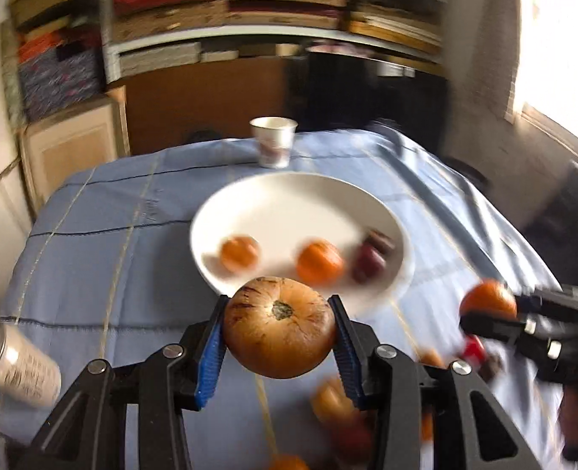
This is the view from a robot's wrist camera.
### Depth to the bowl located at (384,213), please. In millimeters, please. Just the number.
338

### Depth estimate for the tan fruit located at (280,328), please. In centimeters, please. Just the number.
9.3

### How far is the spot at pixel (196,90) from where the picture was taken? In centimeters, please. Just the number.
101.6

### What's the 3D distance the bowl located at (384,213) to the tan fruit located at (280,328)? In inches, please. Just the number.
11.3

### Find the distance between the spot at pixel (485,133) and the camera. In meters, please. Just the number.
1.144

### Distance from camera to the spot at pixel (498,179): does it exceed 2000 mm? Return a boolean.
false

